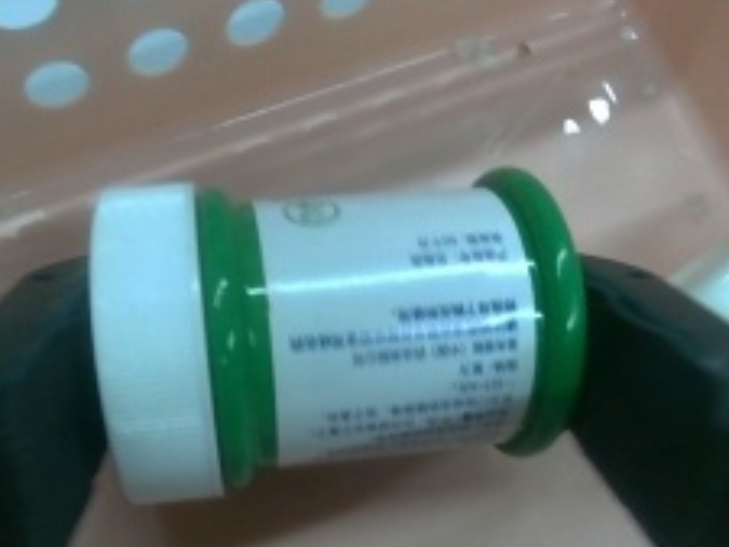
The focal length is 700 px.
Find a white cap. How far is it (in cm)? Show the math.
Pixel: (144, 257)
Endpoints: (135, 190), (166, 500)
Span in the image = sqrt((166 - 135)**2 + (500 - 190)**2) = 312 px
Actual span ~ 3.6 cm
Distance from the camera = focal length * actual span / span in the image = 700 * 3.6 / 312 = 8.1 cm
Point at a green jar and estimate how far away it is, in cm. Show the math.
Pixel: (328, 325)
Endpoints: (94, 349), (582, 308)
Span in the image = sqrt((582 - 94)**2 + (349 - 308)**2) = 490 px
Actual span ~ 5.3 cm
Distance from the camera = focal length * actual span / span in the image = 700 * 5.3 / 490 = 7.6 cm
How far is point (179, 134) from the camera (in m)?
0.12
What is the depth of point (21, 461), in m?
0.07
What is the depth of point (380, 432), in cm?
8.0
